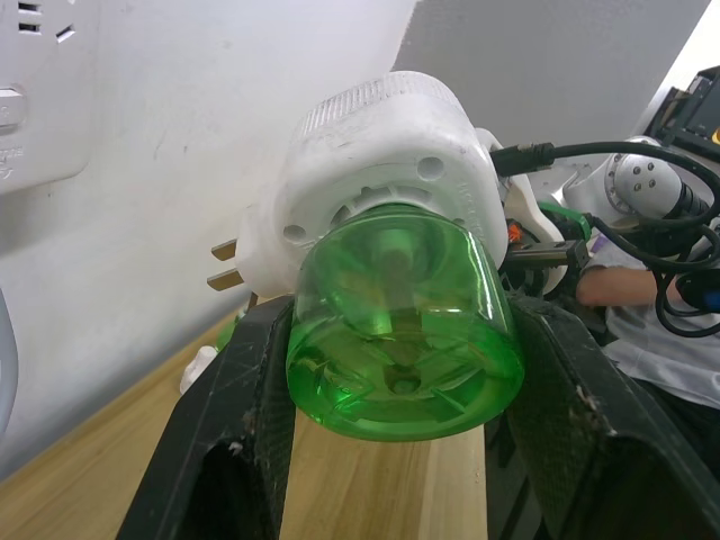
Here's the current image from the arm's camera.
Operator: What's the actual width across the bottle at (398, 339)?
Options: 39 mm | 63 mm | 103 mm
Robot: 39 mm
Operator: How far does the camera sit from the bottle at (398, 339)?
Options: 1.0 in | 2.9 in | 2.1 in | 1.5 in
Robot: 2.9 in
